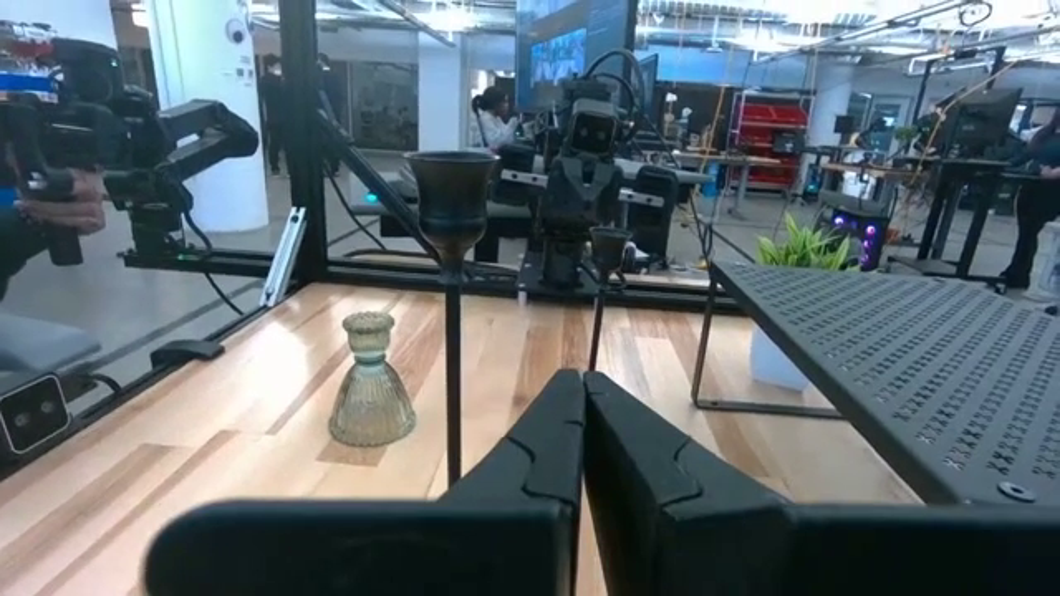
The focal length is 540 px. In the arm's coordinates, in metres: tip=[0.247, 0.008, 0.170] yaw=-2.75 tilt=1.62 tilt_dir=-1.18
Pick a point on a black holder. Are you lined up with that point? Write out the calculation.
Black holder: at (451, 187)
Going straight down, the gripper lands: below the image
Gap right in the image ≈ -0.039 m
Gap up in the image ≈ 0.084 m
Image right, in the arm's axes = (cos(yaw), sin(yaw)) = (cos(-2.75), sin(-2.75)) = (-0.924, -0.382)
Image up, in the arm's axes = (-sin(yaw), cos(yaw)) = (0.382, -0.924)
Move = gap right × image right + gap up × image up = -0.039 × (-0.924, -0.382) + 0.084 × (0.382, -0.924) = (0.068, -0.063) m
New position = tip + move = (0.247, 0.008) + (0.068, -0.063) = (0.315, -0.055) m
Length of the move = √(0.068² + (-0.063)²) = 0.093 m
Lined up (within 0.02 m)? 0.093 ≥ 0.02, so no
